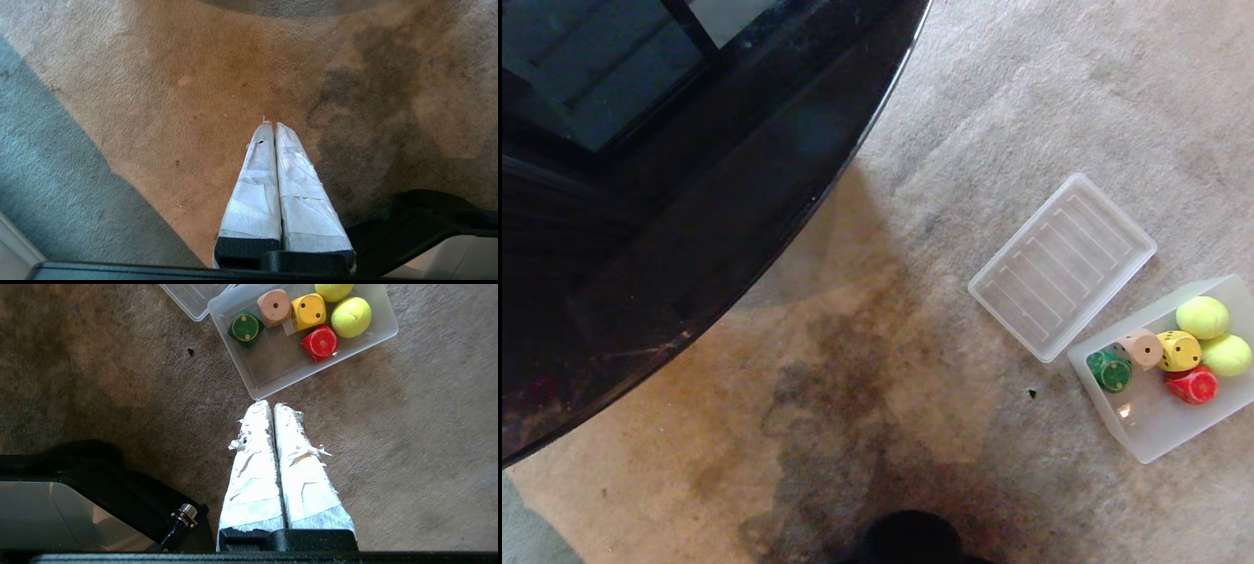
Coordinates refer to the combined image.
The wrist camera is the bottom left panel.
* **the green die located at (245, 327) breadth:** 50 mm
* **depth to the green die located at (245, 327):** 427 mm
